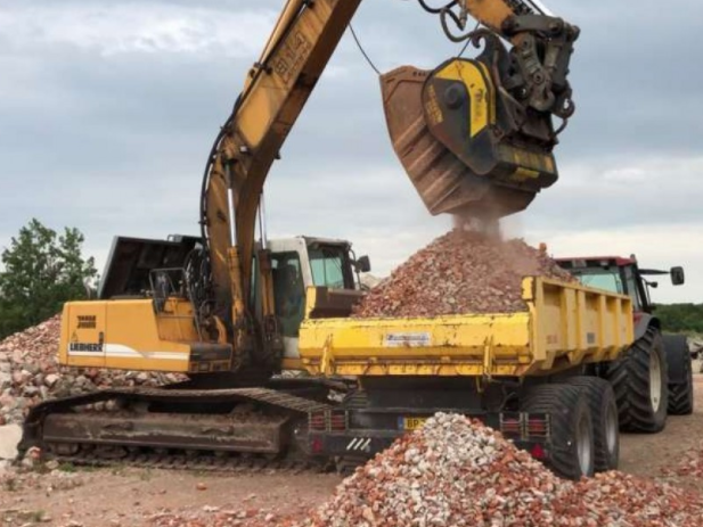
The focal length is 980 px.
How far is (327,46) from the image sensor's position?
405 inches

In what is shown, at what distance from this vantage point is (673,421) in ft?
43.7

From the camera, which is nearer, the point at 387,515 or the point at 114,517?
the point at 387,515

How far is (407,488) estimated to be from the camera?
6.11 metres

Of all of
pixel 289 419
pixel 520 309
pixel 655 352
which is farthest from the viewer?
pixel 655 352

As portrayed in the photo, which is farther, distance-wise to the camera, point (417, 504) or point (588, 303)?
point (588, 303)

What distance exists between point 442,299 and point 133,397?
4.47m

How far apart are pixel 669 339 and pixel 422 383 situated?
7.09 m

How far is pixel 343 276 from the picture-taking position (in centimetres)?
1177

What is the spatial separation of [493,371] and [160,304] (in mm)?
4511

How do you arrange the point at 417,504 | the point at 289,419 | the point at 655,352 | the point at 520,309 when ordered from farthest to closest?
the point at 655,352 → the point at 289,419 → the point at 520,309 → the point at 417,504

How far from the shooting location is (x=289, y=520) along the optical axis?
7.05 metres

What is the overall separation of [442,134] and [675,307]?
3722cm

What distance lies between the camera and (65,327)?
37.0ft

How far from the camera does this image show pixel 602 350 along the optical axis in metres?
9.39

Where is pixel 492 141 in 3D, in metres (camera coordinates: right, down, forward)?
(1.21, -1.05, 8.40)

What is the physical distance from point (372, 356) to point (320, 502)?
131cm

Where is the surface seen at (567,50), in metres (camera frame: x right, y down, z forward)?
(1.99, -1.96, 8.98)

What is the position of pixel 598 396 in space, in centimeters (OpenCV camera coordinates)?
(215, 116, 850)

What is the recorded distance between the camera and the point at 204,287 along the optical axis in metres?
11.0

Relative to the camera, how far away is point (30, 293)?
125ft

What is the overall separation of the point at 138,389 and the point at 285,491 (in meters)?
2.81

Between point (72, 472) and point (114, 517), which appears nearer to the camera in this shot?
point (114, 517)
